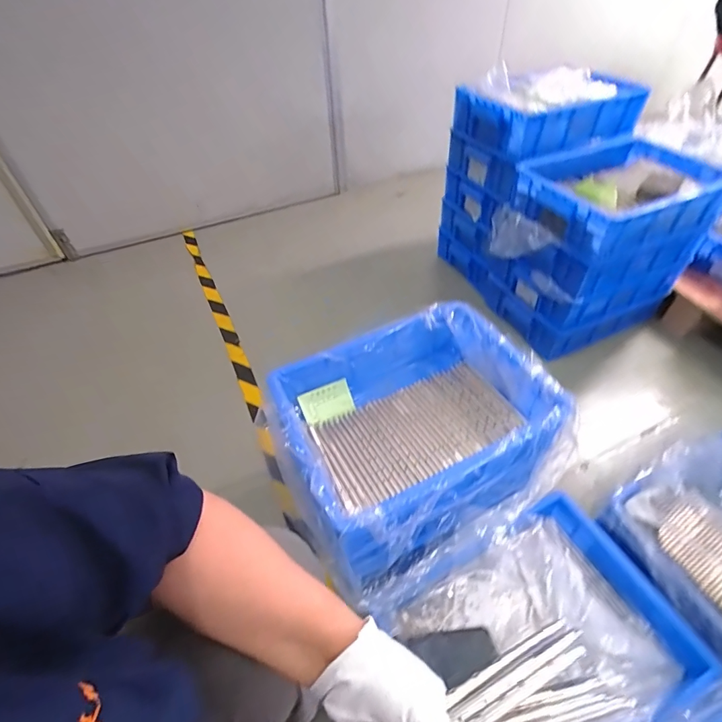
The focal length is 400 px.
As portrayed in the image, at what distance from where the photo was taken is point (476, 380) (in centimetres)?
81.6

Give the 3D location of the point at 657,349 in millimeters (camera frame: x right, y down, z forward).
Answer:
(840, -31, 1145)

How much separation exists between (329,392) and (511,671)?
499mm

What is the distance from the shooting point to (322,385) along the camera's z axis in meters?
0.738

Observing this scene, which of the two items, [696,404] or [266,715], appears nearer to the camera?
[266,715]

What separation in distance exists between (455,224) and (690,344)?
775 mm

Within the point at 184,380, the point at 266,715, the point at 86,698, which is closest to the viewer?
the point at 86,698

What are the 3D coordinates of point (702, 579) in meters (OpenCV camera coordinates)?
(0.529, 0.338, 0.626)

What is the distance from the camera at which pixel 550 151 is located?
1.023m

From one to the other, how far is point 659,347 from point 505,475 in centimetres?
85.3

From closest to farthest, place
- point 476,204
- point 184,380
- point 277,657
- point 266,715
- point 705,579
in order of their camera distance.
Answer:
point 277,657, point 266,715, point 705,579, point 476,204, point 184,380

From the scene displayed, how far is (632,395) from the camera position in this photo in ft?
3.484

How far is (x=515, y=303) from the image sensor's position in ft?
3.813

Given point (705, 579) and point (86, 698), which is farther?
point (705, 579)

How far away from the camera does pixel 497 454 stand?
57.1 centimetres

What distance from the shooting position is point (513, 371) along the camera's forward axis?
713 millimetres

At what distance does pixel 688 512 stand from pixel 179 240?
6.297ft

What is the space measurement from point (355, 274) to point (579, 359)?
854mm

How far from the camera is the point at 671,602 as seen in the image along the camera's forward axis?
621mm

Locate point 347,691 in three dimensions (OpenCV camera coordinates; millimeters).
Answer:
(-9, 230, 281)

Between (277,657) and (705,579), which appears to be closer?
(277,657)

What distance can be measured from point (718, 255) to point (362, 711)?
1.431 meters

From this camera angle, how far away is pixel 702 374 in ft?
3.637
